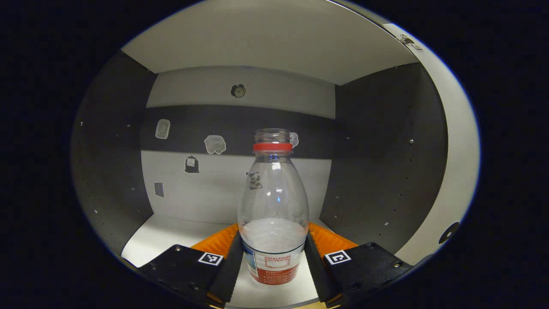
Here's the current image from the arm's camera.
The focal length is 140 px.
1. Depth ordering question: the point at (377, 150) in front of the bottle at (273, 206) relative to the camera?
No.
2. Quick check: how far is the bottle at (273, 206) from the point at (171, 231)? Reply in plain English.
As the crow flies, the bottle at (273, 206) to the point at (171, 231) is 32.6 cm.
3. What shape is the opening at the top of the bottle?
Round
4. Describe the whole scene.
A clear plastic bottle with a red ring at its neck stands upright between two dark gripper fingers with orange parts. Behind it are pale and dark grey panels with a few small items on them. The view is rounded and distorted, with black around it.
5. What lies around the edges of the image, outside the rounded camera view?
Plain black darkness
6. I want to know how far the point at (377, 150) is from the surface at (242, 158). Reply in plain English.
A straight line from the point at (377, 150) to the surface at (242, 158) would be 27.2 cm long.
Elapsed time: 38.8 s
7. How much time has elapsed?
38.8 s
